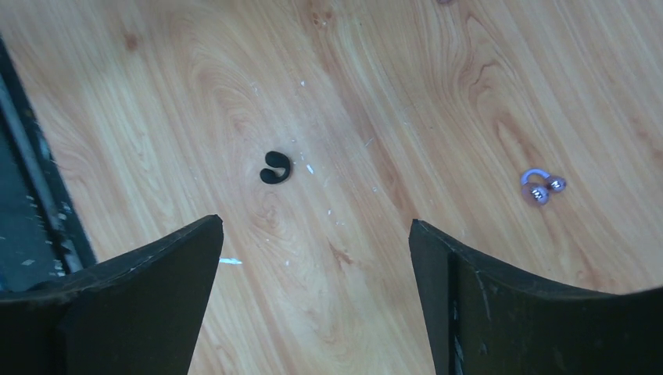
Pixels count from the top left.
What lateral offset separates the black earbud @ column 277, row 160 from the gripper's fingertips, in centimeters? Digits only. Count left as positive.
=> 3.5
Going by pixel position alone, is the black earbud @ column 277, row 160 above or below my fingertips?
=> above
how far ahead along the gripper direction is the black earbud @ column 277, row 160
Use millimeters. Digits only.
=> 104
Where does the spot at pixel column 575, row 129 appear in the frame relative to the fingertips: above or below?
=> above
